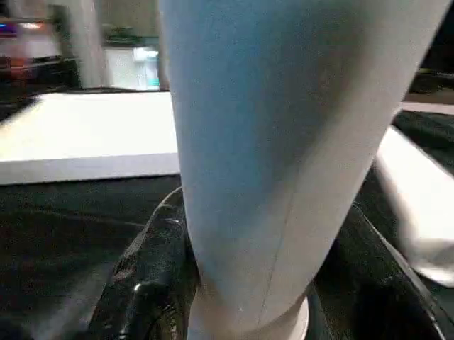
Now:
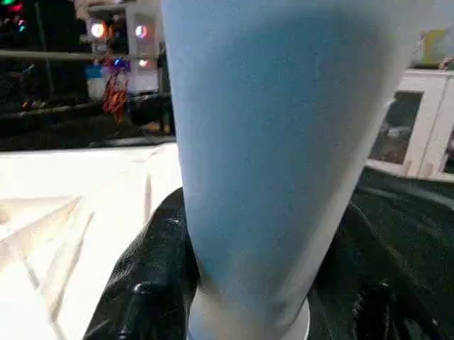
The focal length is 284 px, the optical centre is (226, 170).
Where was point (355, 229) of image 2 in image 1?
on the gripper
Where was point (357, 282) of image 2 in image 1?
on the gripper
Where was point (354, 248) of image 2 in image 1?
on the gripper
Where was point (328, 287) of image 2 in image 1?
on the gripper
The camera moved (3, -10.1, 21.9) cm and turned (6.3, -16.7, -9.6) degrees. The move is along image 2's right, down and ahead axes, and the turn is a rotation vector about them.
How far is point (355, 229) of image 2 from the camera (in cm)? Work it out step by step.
In image 1: it moves with the camera, so can't triangulate
Depth by eye: about 6.9 cm
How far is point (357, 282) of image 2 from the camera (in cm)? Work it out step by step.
In image 1: it moves with the camera, so can't triangulate
Depth by eye: about 5.9 cm
